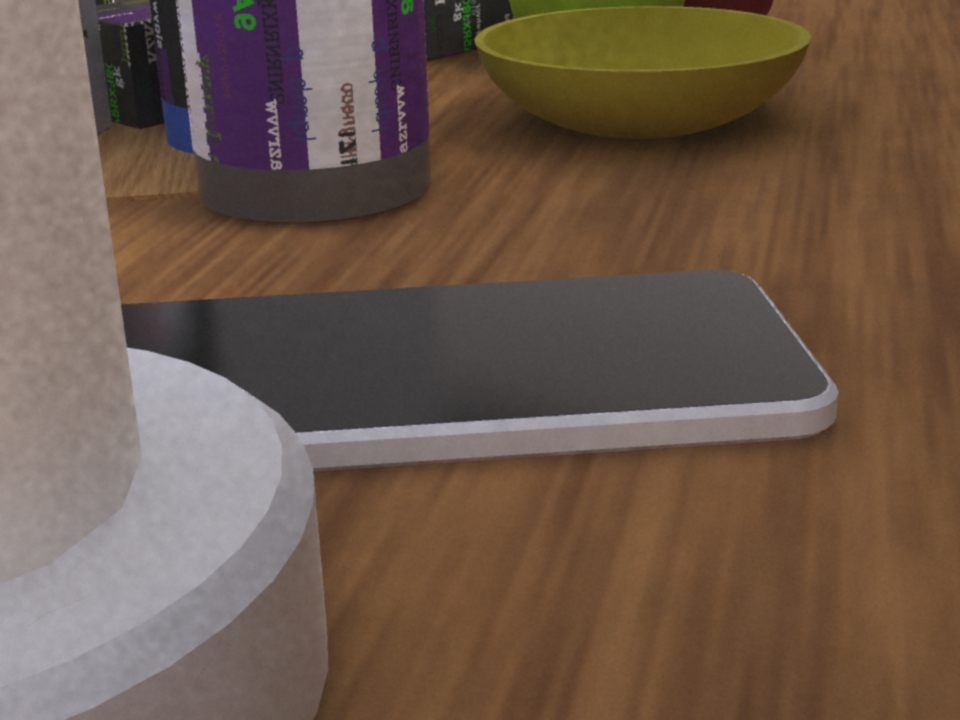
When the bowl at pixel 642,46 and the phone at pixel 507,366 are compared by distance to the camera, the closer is the phone.
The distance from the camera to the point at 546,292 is 32.3 cm.
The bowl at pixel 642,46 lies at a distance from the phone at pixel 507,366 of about 27.8 cm.
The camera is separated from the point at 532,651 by 21.1 cm.
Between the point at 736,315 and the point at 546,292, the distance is 4.4 cm.
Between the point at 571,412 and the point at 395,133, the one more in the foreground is the point at 571,412.
